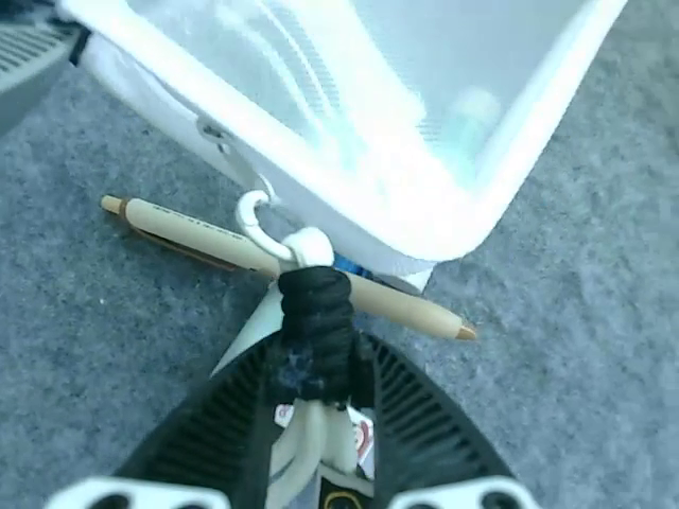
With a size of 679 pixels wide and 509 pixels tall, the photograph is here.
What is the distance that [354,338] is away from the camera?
0.385 feet

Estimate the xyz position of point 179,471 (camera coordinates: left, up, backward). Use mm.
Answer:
(28, -36, -80)

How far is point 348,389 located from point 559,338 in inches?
4.14

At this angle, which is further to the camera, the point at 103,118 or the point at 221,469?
the point at 103,118

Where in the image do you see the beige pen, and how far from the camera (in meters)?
(203, 237), 0.174 meters

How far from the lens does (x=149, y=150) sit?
19.1cm

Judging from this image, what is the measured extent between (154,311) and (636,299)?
0.185m

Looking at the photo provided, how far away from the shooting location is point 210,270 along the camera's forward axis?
18.2 centimetres

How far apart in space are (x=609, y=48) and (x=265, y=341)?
0.670 ft

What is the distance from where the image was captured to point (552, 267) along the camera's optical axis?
18.9 centimetres

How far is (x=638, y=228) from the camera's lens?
0.196 meters

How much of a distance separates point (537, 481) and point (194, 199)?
16.5cm

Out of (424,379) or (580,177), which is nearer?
(424,379)

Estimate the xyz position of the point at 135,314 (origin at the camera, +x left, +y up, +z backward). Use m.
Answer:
(0.079, -0.022, -0.176)

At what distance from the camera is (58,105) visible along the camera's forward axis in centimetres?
19.4

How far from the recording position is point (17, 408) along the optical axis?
0.167 metres

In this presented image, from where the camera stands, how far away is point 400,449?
0.282ft

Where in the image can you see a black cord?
(315, 319)

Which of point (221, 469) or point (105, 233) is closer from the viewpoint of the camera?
point (221, 469)

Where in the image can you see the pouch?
(361, 95)
